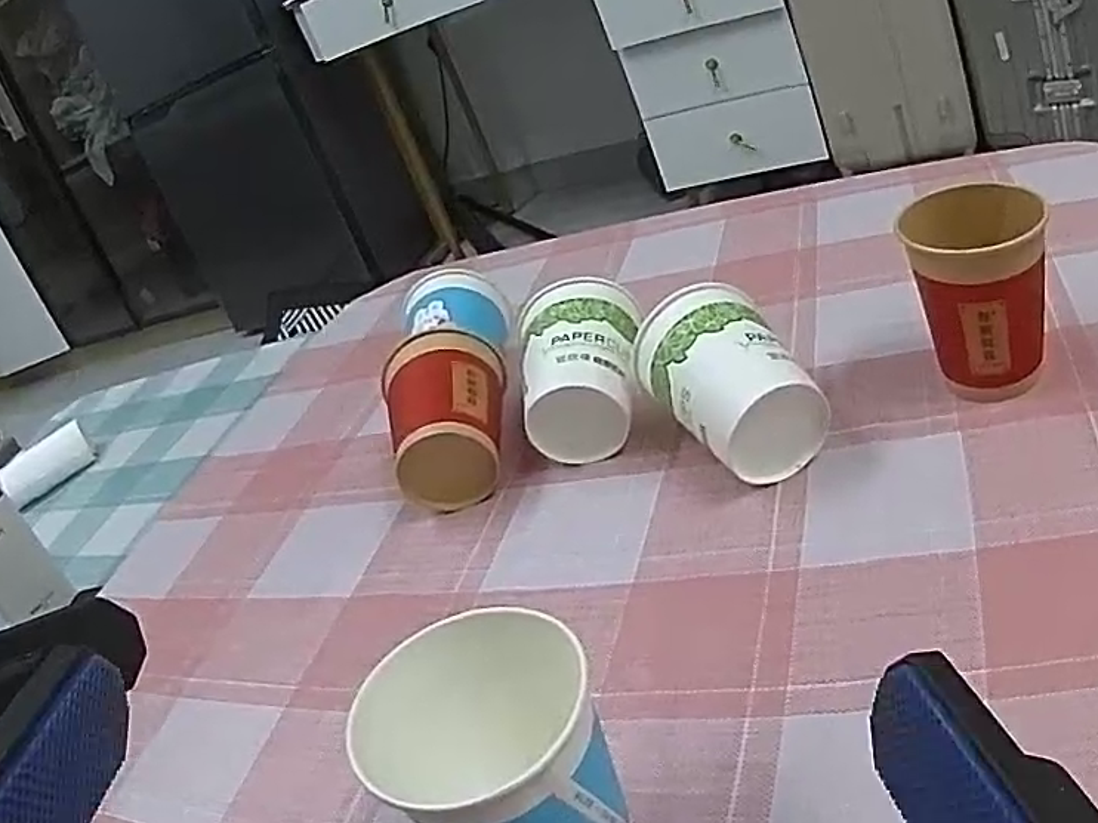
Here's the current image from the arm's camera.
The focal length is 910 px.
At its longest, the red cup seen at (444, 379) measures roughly 0.10 metres.
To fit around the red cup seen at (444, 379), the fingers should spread 0.06 metres.
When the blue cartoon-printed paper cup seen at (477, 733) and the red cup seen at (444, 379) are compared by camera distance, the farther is the red cup.
